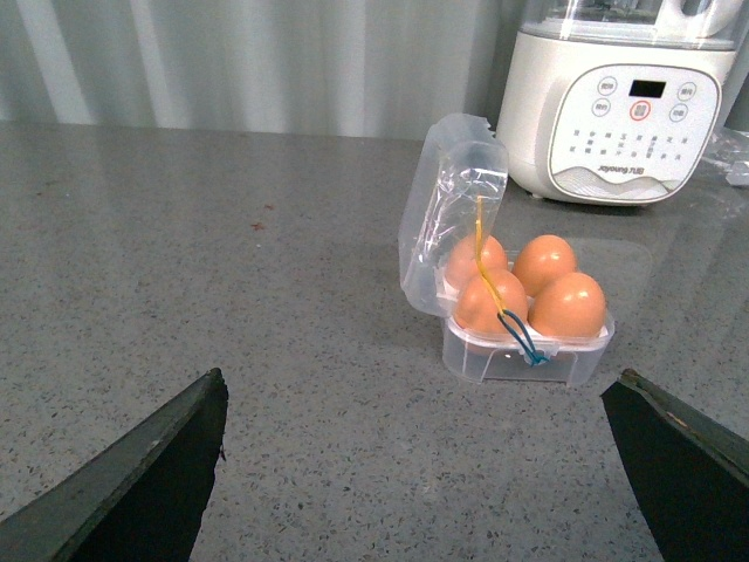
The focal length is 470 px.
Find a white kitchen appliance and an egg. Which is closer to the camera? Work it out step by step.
White kitchen appliance: pixel (612, 102), depth ≈ 44.3 cm
Egg: pixel (568, 309), depth ≈ 25.7 cm
Depths: 25.7 < 44.3
Closer to the camera: egg
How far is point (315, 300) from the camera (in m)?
0.345
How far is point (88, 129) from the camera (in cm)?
73.6
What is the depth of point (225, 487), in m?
0.214
